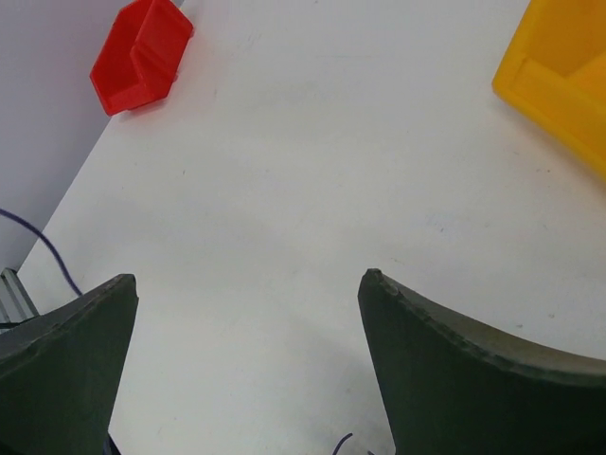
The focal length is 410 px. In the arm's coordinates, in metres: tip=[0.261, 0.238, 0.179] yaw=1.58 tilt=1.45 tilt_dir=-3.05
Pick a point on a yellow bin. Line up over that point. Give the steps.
Yellow bin: at (586, 45)
Spot straight below the gripper: (401, 358)
Error right in the image ≈ 0.159 m
Error up in the image ≈ 0.167 m
Image right, in the arm's axes = (cos(yaw), sin(yaw)) = (cos(1.58), sin(1.58)) = (-0.009, 1.000)
Image up, in the arm's axes = (-sin(yaw), cos(yaw)) = (-1.000, -0.009)
Move = error right × image right + error up × image up = 0.159 × (-0.009, 1.000) + 0.167 × (-1.000, -0.009) = (-0.168, 0.157) m
New position = tip + move = (0.261, 0.238) + (-0.168, 0.157) = (0.093, 0.395) m
Distance to move = √((-0.168)² + 0.157²) = 0.230 m
Lined up before the move (within 0.02 m)? 0.230 ≥ 0.02, so no
